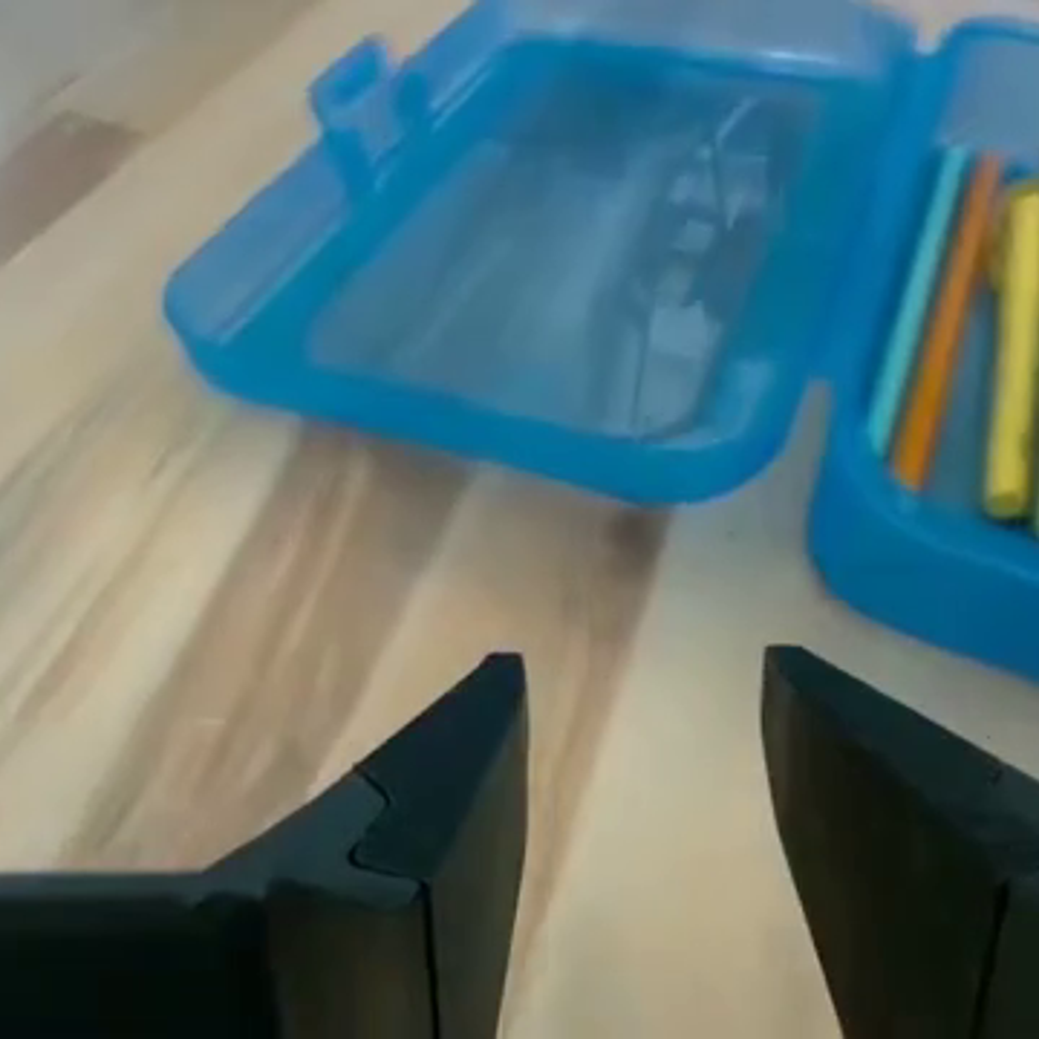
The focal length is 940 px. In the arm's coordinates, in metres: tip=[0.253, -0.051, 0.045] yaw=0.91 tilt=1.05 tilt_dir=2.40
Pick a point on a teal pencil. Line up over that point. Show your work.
Teal pencil: pixel (904, 336)
Where the gripper would land: (570, 878)
Gap right in the picture ≈ 0.084 m
Gap up in the picture ≈ 0.133 m
Picture right, in the arm's axes = (cos(yaw), sin(yaw)) = (cos(0.91), sin(0.91)) = (0.614, 0.790)
Picture up, in the arm's axes = (-sin(yaw), cos(yaw)) = (-0.790, 0.614)
Move = gap right × picture right + gap up × picture up = 0.084 × (0.614, 0.790) + 0.133 × (-0.790, 0.614) = (-0.053, 0.148) m
New position = tip + move = (0.253, -0.051) + (-0.053, 0.148) = (0.200, 0.097) m
Length of the move = √((-0.053)² + 0.148²) = 0.157 m
Lined up already (within 0.02 m)? 0.157 ≥ 0.02, so no
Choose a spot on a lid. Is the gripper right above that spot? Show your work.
Lid: pixel (526, 278)
Where the gripper would land: (570, 878)
Gap right in the picture ≈ -0.012 m
Gap up in the picture ≈ 0.158 m
Picture right, in the arm's axes = (cos(yaw), sin(yaw)) = (cos(0.91), sin(0.91)) = (0.614, 0.790)
Picture up, in the arm's axes = (-sin(yaw), cos(yaw)) = (-0.790, 0.614)
Move = gap right × picture right + gap up × picture up = -0.012 × (0.614, 0.790) + 0.158 × (-0.790, 0.614) = (-0.132, 0.088) m
New position = tip + move = (0.253, -0.051) + (-0.132, 0.088) = (0.121, 0.037) m
Length of the move = √((-0.132)² + 0.088²) = 0.159 m
Lined up (within 0.02 m)? 0.159 ≥ 0.02, so no
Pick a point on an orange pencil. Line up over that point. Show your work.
Orange pencil: pixel (916, 443)
Where the gripper would land: (570, 878)
Gap right in the picture ≈ 0.080 m
Gap up in the picture ≈ 0.098 m
Picture right, in the arm's axes = (cos(yaw), sin(yaw)) = (cos(0.91), sin(0.91)) = (0.614, 0.790)
Picture up, in the arm's axes = (-sin(yaw), cos(yaw)) = (-0.790, 0.614)
Move = gap right × picture right + gap up × picture up = 0.080 × (0.614, 0.790) + 0.098 × (-0.790, 0.614) = (-0.028, 0.123) m
New position = tip + move = (0.253, -0.051) + (-0.028, 0.123) = (0.225, 0.072) m
Length of the move = √((-0.028)² + 0.123²) = 0.126 m
Lined up already (within 0.02 m)? 0.126 ≥ 0.02, so no
